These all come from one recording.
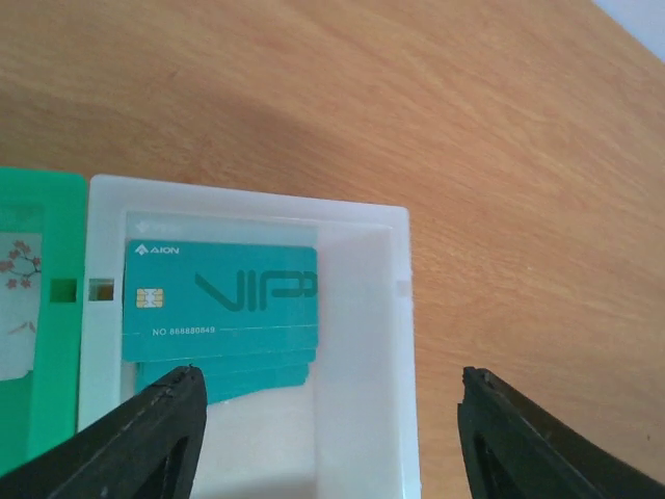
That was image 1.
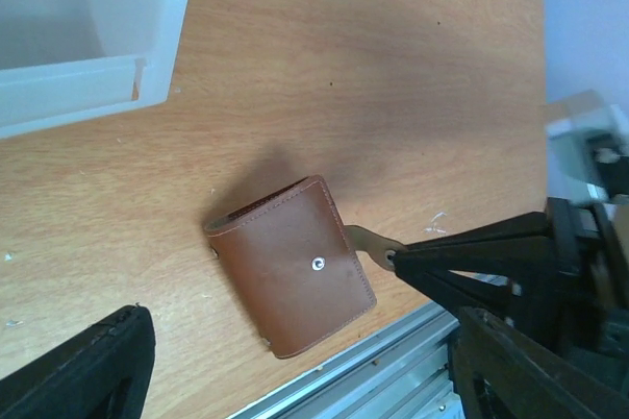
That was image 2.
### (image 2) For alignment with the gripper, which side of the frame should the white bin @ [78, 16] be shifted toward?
right

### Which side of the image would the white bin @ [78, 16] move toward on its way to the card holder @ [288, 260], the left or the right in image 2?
right

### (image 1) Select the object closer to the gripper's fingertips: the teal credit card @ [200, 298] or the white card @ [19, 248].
the teal credit card

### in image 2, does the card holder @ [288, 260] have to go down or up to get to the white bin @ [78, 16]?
up

